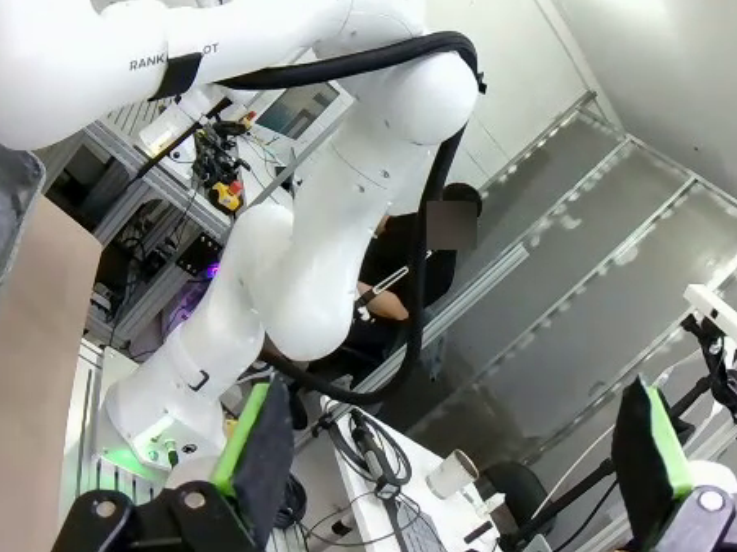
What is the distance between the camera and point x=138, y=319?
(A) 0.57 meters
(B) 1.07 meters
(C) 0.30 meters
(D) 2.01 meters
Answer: D
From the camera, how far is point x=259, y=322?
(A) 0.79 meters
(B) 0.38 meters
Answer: A
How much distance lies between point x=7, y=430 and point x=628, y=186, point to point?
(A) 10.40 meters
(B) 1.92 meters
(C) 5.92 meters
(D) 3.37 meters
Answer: D
